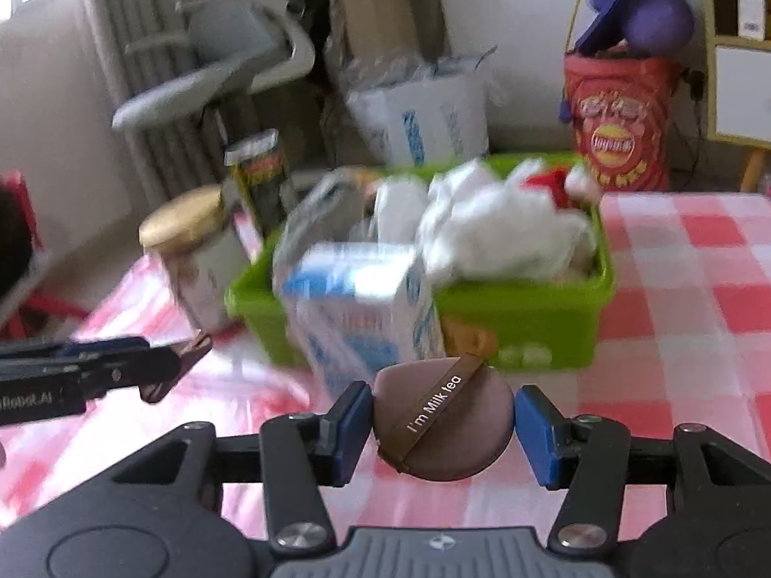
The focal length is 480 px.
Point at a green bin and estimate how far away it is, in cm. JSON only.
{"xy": [521, 301], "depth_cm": 25.5}
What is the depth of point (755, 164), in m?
0.826
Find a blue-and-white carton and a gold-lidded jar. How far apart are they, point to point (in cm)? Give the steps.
Blue-and-white carton: at (367, 313), depth ~ 21.7 cm
Gold-lidded jar: at (194, 249), depth ~ 34.7 cm
Gap across the image ~ 16.9 cm
Depth gap = 34.7 - 21.7 = 13.0 cm
Total distance = sqrt(gap across the image**2 + depth gap**2) = sqrt(16.9**2 + 13.0**2) = 21.3 cm
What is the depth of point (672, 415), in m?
0.242
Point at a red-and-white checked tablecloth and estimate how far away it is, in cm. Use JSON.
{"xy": [726, 301], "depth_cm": 30.6}
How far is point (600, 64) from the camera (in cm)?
90.6
